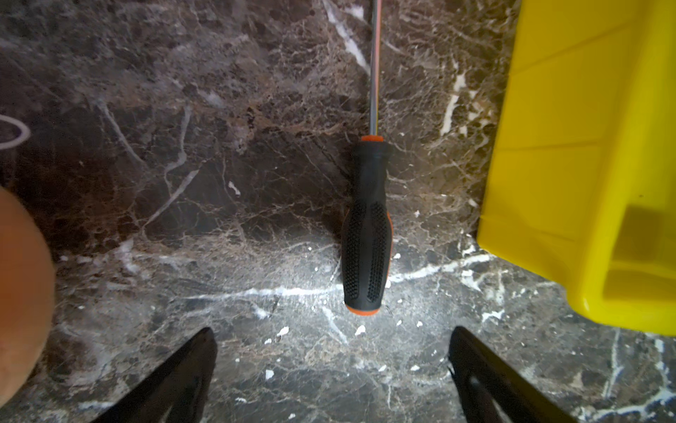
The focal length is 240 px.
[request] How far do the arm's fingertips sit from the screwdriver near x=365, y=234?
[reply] 2.2 inches
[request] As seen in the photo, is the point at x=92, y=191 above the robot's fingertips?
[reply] yes
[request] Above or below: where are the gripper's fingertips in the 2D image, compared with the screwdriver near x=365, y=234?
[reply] below
